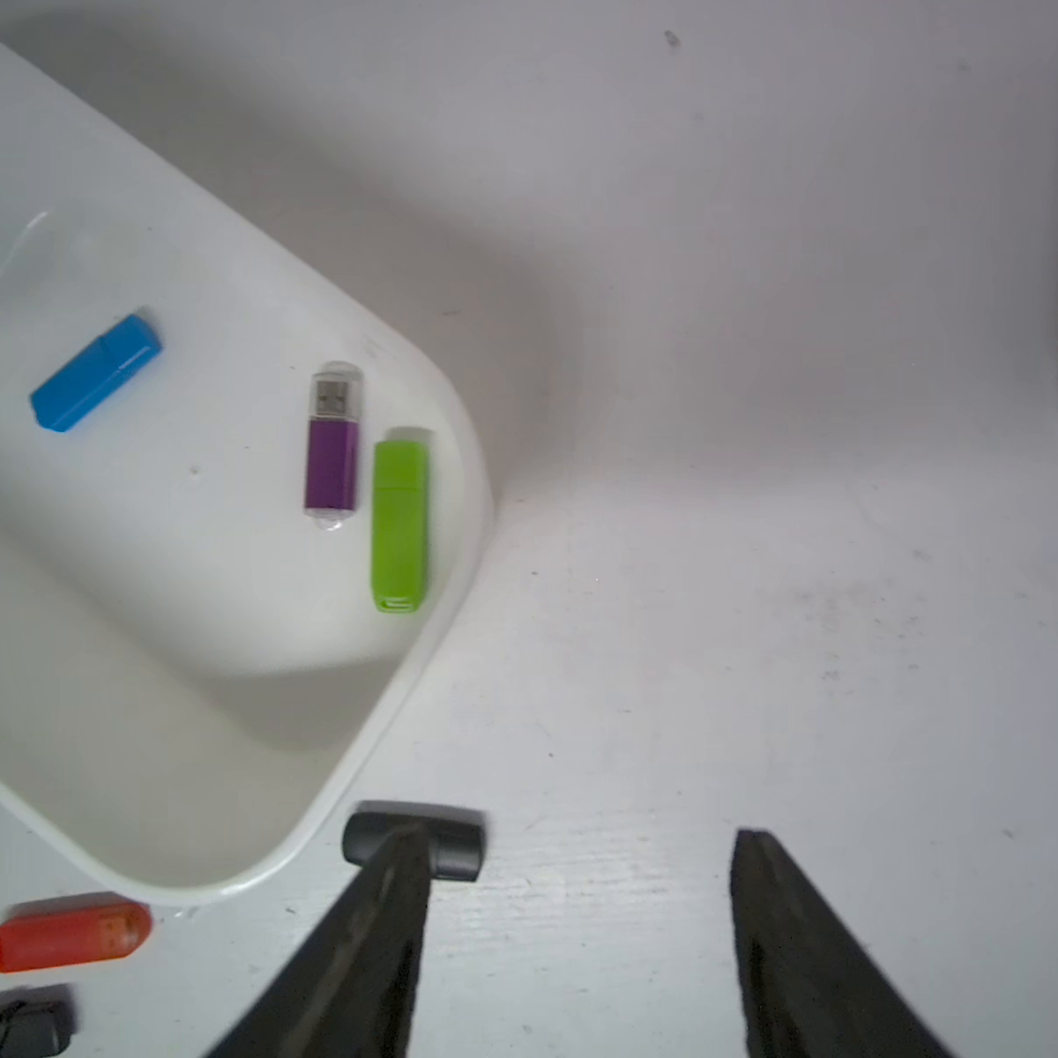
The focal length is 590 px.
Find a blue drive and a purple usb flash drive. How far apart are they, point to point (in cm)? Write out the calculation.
Blue drive: at (124, 346), depth ~ 22.4 cm
Purple usb flash drive: at (336, 387), depth ~ 22.0 cm
Gap in the image plane ~ 8.3 cm
Depth gap = 22.4 - 22.0 = 0.4 cm
Total distance = sqrt(gap in the image plane**2 + depth gap**2) = sqrt(8.3**2 + 0.4**2) = 8.3 cm
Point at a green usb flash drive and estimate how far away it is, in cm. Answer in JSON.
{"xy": [400, 457], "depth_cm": 21.6}
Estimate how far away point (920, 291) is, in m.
0.212
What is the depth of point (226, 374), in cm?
22.8
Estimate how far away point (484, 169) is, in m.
0.223
